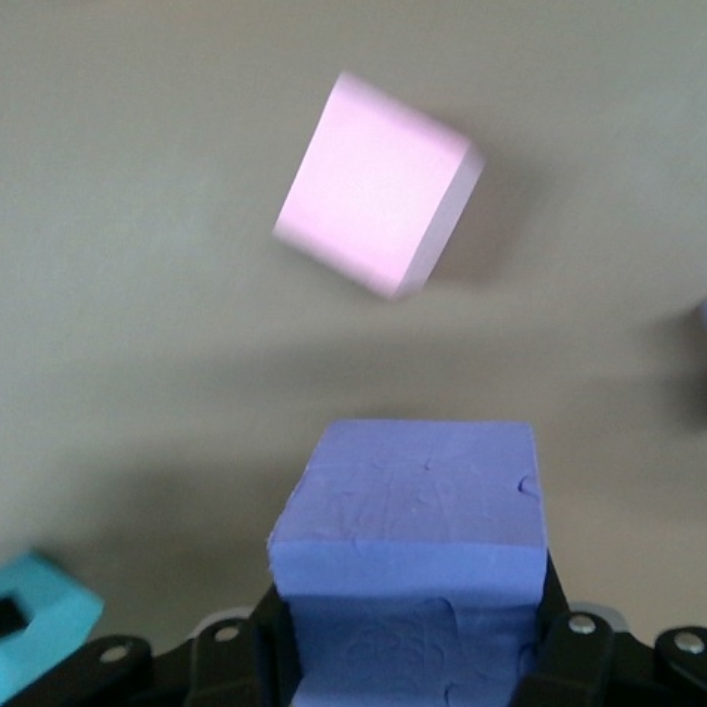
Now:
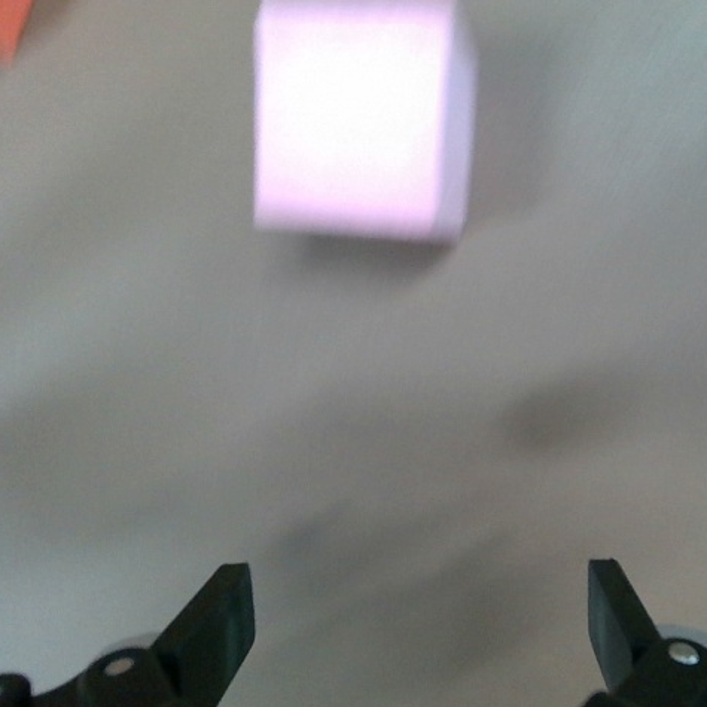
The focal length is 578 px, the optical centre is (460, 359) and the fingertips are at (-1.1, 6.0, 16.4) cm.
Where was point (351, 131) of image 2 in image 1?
[366, 198]
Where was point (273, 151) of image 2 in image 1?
[305, 185]
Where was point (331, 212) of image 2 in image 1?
[329, 246]
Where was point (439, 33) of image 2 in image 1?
[451, 164]
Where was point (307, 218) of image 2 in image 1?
[310, 243]
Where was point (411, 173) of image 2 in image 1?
[398, 243]
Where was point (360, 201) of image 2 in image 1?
[354, 247]
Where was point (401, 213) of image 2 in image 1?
[380, 267]
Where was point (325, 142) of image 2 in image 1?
[345, 197]
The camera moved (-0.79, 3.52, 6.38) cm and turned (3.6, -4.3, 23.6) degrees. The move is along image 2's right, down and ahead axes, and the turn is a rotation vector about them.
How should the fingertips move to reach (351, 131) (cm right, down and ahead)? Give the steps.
Match in image 1: (366, 198)
Lens distortion: small
Corrected for the turn = (366, 198) rotated by (-3.6, 4.3, -23.6) degrees = (362, 278)
Disparity in y = 278 - 131 = 147 px
Pixels from centre = 278 - 359 = -81 px
Depth = (focal length * move down - pixels from centre * move ahead) / disparity = (578 * 3.52 - (-81) * 6.38) / 147 = (2034.56 - (-516.78)) / 147 = 2551.34 / 147 = 17.4 cm
Right of the camera = (x - centre x) * depth / focal length = (351 - 460) * 17.4 / 578 = -3.3 cm
Down from the camera = (y - centre y) * depth / focal length = (131 - 359) * 17.4 / 578 = -6.9 cm
Offset = (right, down, depth) - fingertips = (-3.3, -6.9, 17.4) - (-1.1, 6.0, 16.4) = (-2.2, -12.9, 1.0) cm
If I closed now, would that point be between the fingertips? no
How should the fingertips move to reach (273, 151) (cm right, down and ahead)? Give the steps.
Match in image 1: (305, 185)
Lens distortion: small
Corrected for the turn = (305, 185) rotated by (-3.6, 4.3, -23.6) degrees = (304, 291)
Disparity in y = 291 - 151 = 140 px
Pixels from centre = 291 - 359 = -68 px
Depth = (focal length * move down - pixels from centre * move ahead) / disparity = (578 * 3.52 - (-68) * 6.38) / 140 = (2034.56 - (-433.84)) / 140 = 2468.4 / 140 = 17.6 cm
Right of the camera = (x - centre x) * depth / focal length = (273 - 460) * 17.6 / 578 = -5.7 cm
Down from the camera = (y - centre y) * depth / focal length = (151 - 359) * 17.6 / 578 = -6.3 cm
Offset = (right, down, depth) - fingertips = (-5.7, -6.3, 17.6) - (-1.1, 6.0, 16.4) = (-4.6, -12.3, 1.2) cm
If I closed now, would that point be between the fingertips? no
